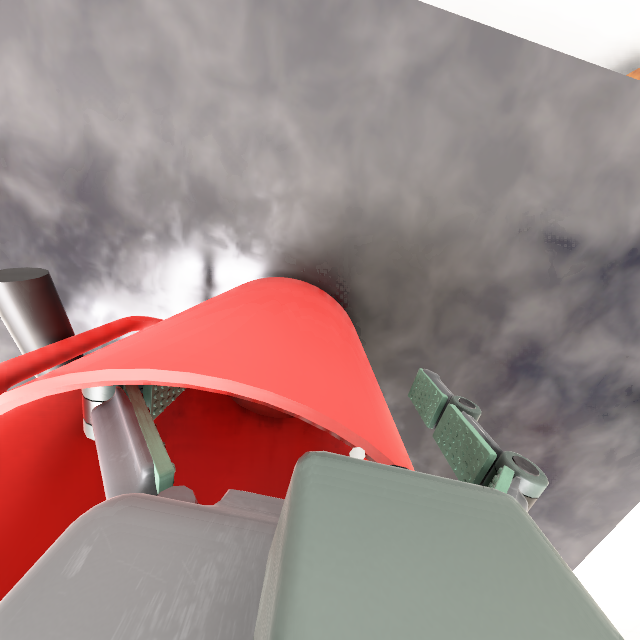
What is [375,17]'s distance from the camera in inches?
6.27

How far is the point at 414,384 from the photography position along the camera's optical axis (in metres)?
0.171

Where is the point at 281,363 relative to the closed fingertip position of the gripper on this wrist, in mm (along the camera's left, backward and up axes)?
(13, 104, 16)

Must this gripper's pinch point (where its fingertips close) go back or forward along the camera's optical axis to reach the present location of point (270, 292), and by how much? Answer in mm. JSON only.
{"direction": "back", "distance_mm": 28}

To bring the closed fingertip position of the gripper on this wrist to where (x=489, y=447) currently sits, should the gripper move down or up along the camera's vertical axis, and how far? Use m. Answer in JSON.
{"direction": "down", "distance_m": 0.028}

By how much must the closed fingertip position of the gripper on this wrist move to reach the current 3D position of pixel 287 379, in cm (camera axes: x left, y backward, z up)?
(1.0, 11.0, 1.3)

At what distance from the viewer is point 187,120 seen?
0.585 ft

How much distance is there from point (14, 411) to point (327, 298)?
16.1 centimetres

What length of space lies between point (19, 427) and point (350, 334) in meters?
0.139

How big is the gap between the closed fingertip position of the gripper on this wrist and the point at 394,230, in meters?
0.126

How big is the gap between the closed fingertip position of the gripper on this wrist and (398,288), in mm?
102

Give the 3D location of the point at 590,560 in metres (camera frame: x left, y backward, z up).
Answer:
(-2.054, -1.783, -1.826)

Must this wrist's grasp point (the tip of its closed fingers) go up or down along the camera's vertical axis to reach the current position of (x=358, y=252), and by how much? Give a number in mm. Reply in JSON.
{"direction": "up", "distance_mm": 88}

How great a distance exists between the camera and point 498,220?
19.8cm

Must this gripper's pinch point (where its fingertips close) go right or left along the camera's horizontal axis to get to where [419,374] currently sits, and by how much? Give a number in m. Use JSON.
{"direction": "right", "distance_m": 0.069}

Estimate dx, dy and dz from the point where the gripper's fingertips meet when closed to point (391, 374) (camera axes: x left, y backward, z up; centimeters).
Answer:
(-7.2, -7.4, -2.8)

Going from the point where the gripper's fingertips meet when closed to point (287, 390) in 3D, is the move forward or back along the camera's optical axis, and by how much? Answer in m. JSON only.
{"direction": "back", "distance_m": 0.114}

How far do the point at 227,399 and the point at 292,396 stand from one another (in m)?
0.218

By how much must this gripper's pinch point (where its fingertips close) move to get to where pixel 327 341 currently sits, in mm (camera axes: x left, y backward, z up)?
(-1, 70, 19)

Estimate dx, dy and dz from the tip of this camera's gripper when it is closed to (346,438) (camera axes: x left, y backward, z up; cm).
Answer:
(-0.4, 11.5, 0.1)
